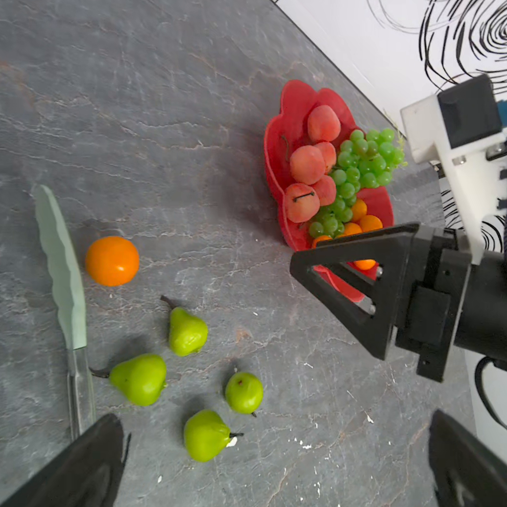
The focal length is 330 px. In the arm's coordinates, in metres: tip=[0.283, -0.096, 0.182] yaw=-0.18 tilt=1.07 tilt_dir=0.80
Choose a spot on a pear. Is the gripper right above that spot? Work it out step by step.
Pear: pixel (207, 434)
Where the gripper would land: (95, 394)
Error right in the image ≈ 0.078 m
Error up in the image ≈ -0.028 m
Image right, in the arm's axes = (cos(yaw), sin(yaw)) = (cos(-0.18), sin(-0.18)) = (0.984, -0.179)
Image up, in the arm's axes = (-sin(yaw), cos(yaw)) = (0.179, 0.984)
Move = error right * image right + error up * image up = 0.078 * (0.984, -0.179) + (-0.028) * (0.179, 0.984) = (0.072, -0.042) m
Goal = tip + move = (0.283, -0.096) + (0.072, -0.042) = (0.355, -0.138) m
Length of the move = sqrt(0.072^2 + (-0.042)^2) = 0.083 m
Lined up (within 0.02 m)? 0.083 >= 0.02, so no
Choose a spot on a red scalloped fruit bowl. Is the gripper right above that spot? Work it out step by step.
Red scalloped fruit bowl: pixel (292, 120)
Where the gripper would land: (95, 394)
Error right in the image ≈ 0.174 m
Error up in the image ≈ 0.278 m
Image right, in the arm's axes = (cos(yaw), sin(yaw)) = (cos(-0.18), sin(-0.18)) = (0.984, -0.179)
Image up, in the arm's axes = (-sin(yaw), cos(yaw)) = (0.179, 0.984)
Move = error right * image right + error up * image up = 0.174 * (0.984, -0.179) + 0.278 * (0.179, 0.984) = (0.221, 0.242) m
Goal = tip + move = (0.283, -0.096) + (0.221, 0.242) = (0.504, 0.146) m
Length of the move = sqrt(0.221^2 + 0.242^2) = 0.328 m
Lined up (within 0.02 m)? 0.328 >= 0.02, so no
